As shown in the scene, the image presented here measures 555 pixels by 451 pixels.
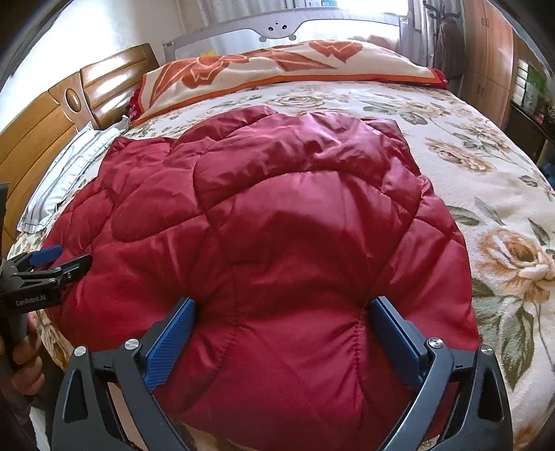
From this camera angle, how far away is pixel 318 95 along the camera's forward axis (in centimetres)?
51.7

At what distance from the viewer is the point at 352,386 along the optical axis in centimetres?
7.8

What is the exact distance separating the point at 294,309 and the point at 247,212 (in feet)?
0.189

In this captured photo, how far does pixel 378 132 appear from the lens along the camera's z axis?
0.169 metres

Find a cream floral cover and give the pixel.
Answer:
(486,156)

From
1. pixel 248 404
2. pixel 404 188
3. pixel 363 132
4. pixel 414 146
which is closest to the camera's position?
pixel 248 404

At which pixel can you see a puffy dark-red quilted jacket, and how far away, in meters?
(278, 208), 0.115 meters

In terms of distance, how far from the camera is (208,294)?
0.111 meters

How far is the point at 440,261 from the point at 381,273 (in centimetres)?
4.4

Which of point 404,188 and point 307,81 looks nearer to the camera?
point 404,188

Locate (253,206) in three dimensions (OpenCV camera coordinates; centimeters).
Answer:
(-1.6, -1.8, 11.8)

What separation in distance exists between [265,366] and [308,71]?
927mm

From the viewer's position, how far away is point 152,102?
721 mm

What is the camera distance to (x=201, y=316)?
110 mm

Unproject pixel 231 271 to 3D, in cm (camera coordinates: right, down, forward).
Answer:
(-2.6, 1.8, 11.2)

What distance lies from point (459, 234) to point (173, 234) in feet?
0.635

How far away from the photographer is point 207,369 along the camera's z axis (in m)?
0.087

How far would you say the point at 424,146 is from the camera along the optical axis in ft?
0.993

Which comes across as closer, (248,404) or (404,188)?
(248,404)
